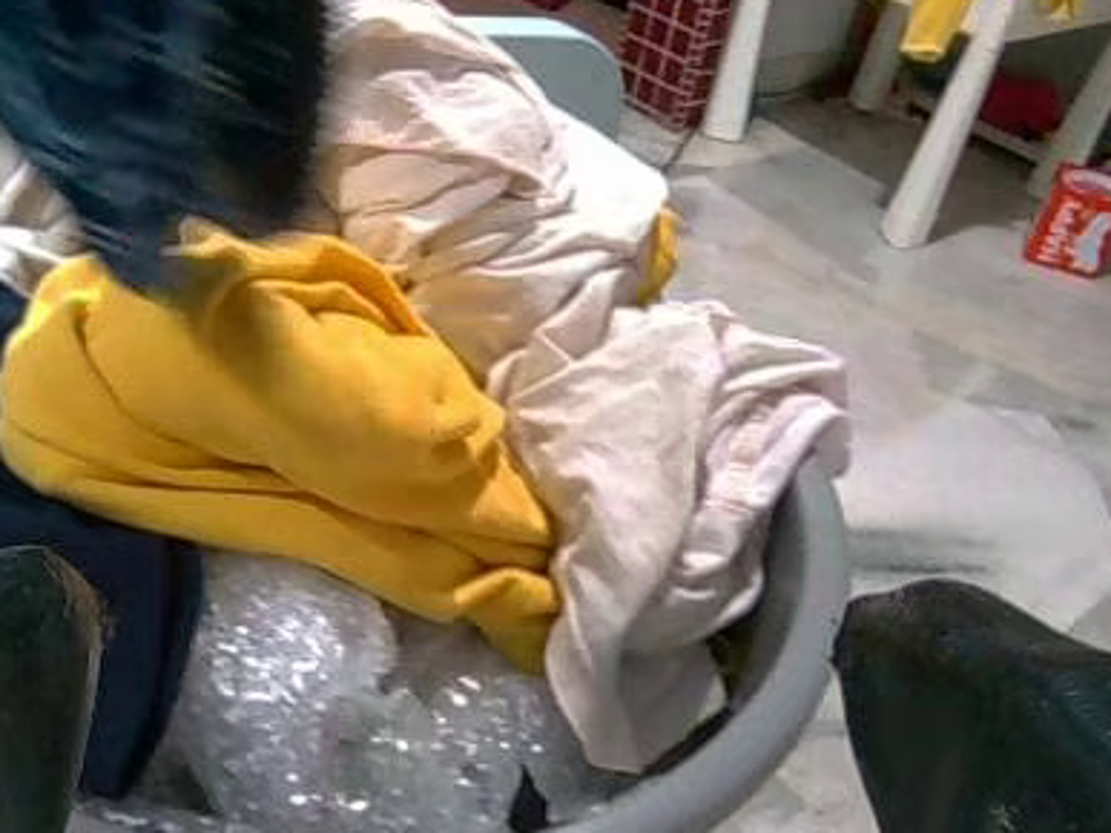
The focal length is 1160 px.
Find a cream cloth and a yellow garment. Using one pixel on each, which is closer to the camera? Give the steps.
Cream cloth: pixel (627, 458), depth ≈ 37.4 cm
Yellow garment: pixel (279, 417), depth ≈ 29.4 cm
Comparison: 29.4 < 37.4
Answer: yellow garment
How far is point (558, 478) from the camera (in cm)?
37.1
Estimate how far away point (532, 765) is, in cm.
35.0
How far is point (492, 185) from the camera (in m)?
0.419
